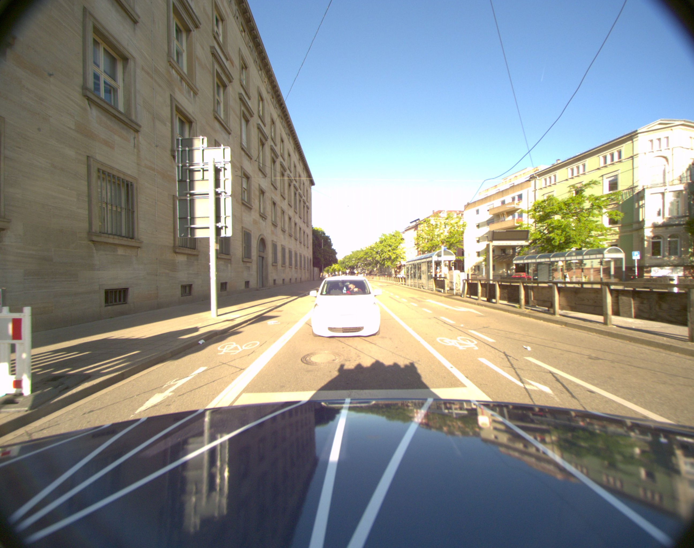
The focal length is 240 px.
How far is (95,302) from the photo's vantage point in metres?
7.15

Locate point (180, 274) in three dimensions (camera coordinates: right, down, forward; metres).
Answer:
(-7.41, -0.10, 10.73)

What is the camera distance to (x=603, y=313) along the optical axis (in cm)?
583

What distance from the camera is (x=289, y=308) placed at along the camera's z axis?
1217cm

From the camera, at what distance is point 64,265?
6.39 m

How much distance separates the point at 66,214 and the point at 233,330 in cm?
523

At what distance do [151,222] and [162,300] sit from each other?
3.01 metres

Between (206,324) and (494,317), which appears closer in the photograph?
(206,324)

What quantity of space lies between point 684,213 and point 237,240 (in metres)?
40.3

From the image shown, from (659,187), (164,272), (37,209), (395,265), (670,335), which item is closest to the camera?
(670,335)

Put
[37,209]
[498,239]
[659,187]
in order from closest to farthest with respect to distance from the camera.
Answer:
[37,209], [498,239], [659,187]

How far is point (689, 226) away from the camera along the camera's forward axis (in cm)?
2187

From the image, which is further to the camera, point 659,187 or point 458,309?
point 659,187

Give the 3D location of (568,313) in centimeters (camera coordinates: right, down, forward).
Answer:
(622, 103, 690)

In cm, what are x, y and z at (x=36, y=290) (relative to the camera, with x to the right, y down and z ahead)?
(-742, 33, 579)

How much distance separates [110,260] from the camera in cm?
761

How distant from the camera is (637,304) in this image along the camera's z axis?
5.22 m

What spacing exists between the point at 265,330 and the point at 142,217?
6299 millimetres

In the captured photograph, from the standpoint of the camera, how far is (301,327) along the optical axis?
7.77 m

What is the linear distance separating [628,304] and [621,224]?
33.0 m

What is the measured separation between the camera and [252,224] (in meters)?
18.7

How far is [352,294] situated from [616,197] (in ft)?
112

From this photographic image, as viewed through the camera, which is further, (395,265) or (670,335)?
(395,265)
